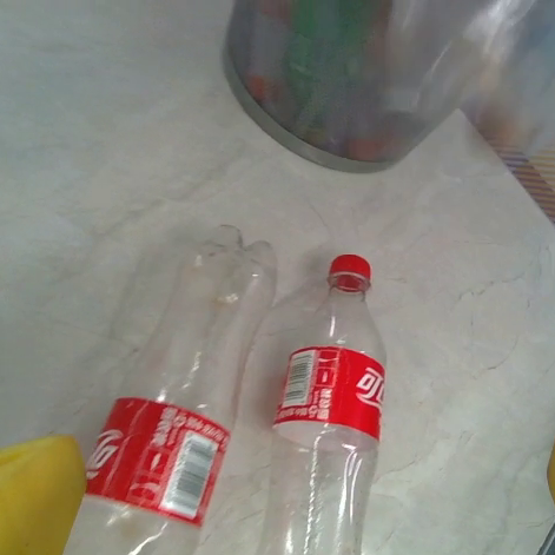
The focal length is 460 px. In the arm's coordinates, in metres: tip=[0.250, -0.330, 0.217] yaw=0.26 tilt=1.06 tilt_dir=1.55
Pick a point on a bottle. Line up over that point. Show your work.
Bottle: at (326, 424)
Spot straight below the gripper: (173, 513)
Gap right in the picture ≈ 0.075 m
Gap up in the picture ≈ 0.045 m
Picture right, in the arm's axes = (cos(yaw), sin(yaw)) = (cos(0.26), sin(0.26)) = (0.966, 0.257)
Picture up, in the arm's axes = (-sin(yaw), cos(yaw)) = (-0.257, 0.966)
Move = gap right · picture right + gap up · picture up = 0.075 · (0.966, 0.257) + 0.045 · (-0.257, 0.966) = (0.061, 0.063) m
Goal = tip + move = (0.250, -0.330) + (0.061, 0.063) = (0.311, -0.267) m
Length of the move = √(0.061² + 0.063²) = 0.088 m
Already lined up (within 0.02 m)? 0.088 ≥ 0.02, so no
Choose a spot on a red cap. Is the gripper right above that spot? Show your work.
Red cap: at (348, 264)
Spot straight below the gripper: (173, 513)
Gap right in the picture ≈ 0.100 m
Gap up in the picture ≈ 0.161 m
Picture right, in the arm's axes = (cos(yaw), sin(yaw)) = (cos(0.26), sin(0.26)) = (0.966, 0.257)
Picture up, in the arm's axes = (-sin(yaw), cos(yaw)) = (-0.257, 0.966)
Move = gap right · picture right + gap up · picture up = 0.100 · (0.966, 0.257) + 0.161 · (-0.257, 0.966) = (0.055, 0.181) m
Goal = tip + move = (0.250, -0.330) + (0.055, 0.181) = (0.305, -0.149) m
Length of the move = √(0.055² + 0.181²) = 0.189 m
Lined up (within 0.02 m)? 0.189 ≥ 0.02, so no
